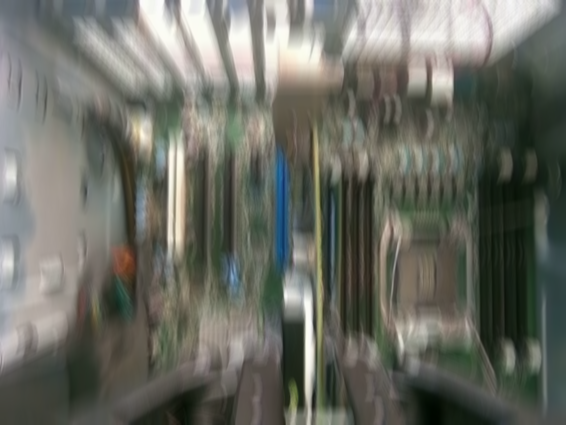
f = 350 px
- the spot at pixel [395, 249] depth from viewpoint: 27.5 centimeters.
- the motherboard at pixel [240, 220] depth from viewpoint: 27.5 centimeters.
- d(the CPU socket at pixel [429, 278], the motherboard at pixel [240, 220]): 15.8 centimeters.
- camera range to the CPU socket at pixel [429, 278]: 27.7 centimeters.
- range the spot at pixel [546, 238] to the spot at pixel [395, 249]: 12.2 centimeters.
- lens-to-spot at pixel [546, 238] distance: 27.6 centimeters.
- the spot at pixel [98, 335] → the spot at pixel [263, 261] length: 12.5 centimeters.
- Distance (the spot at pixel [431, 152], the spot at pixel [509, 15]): 10.5 centimeters.
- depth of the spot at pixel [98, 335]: 18.6 centimeters.
